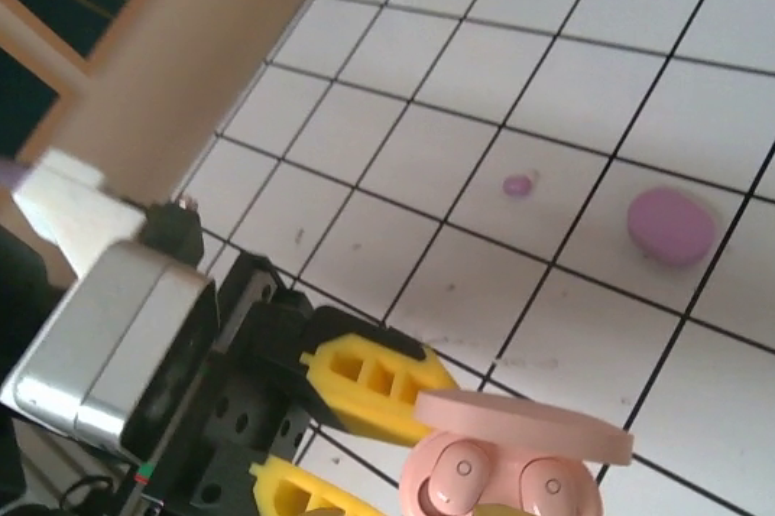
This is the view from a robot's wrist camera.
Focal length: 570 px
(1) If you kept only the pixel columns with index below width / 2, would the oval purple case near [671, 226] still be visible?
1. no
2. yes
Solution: 1. no
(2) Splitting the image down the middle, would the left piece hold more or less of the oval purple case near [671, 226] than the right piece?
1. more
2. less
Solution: 2. less
